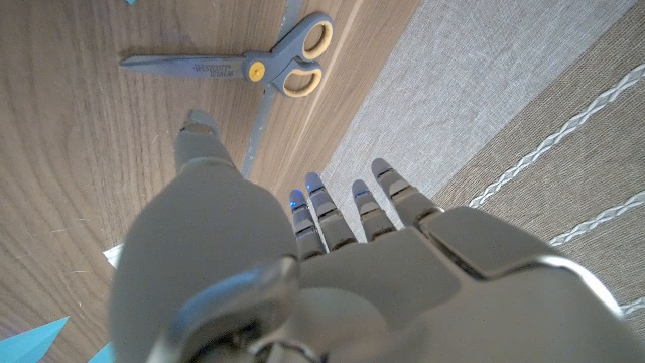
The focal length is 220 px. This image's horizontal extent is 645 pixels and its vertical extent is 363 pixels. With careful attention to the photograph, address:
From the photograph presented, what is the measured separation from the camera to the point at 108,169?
0.177m

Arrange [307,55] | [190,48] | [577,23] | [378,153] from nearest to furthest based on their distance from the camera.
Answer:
[190,48], [307,55], [577,23], [378,153]

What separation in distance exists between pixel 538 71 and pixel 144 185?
483mm

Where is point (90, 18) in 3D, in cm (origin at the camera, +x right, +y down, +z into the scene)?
(-12.0, -8.2, 11.9)

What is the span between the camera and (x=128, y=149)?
0.178 metres

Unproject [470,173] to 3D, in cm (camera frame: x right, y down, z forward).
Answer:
(25.9, -2.0, 38.1)

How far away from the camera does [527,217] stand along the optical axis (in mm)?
349

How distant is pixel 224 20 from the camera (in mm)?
166

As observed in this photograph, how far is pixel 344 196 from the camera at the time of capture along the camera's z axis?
554mm

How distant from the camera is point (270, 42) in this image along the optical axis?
20.8 cm

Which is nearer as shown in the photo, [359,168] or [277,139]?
[277,139]

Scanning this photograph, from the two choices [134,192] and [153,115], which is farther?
[134,192]

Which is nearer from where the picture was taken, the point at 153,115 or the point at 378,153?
the point at 153,115

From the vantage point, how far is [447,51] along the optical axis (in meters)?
0.354

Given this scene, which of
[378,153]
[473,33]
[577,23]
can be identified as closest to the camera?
[577,23]

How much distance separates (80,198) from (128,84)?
9.7 cm

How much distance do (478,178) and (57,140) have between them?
1.617 feet

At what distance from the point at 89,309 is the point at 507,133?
597 millimetres

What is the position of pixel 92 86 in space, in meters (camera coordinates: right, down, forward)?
(-0.138, -0.057, 0.137)

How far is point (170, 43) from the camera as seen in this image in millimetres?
152

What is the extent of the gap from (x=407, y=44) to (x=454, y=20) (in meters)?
0.071

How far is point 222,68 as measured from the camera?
17.9 centimetres
